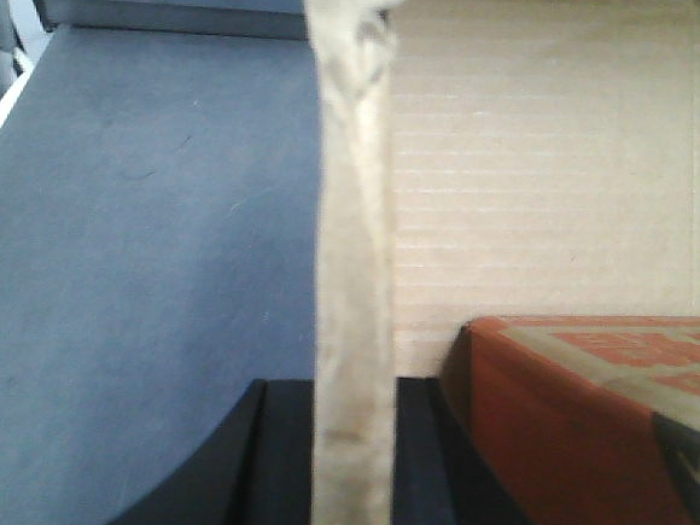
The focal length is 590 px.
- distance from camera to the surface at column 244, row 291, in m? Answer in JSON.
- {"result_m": 0.579}
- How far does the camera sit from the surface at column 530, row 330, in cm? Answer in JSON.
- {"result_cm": 22.6}
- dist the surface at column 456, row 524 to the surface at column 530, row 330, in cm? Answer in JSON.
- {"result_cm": 16.4}
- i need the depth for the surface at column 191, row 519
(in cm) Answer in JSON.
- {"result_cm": 6.9}
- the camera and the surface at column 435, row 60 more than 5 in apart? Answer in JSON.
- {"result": true}
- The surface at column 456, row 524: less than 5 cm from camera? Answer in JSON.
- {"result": false}
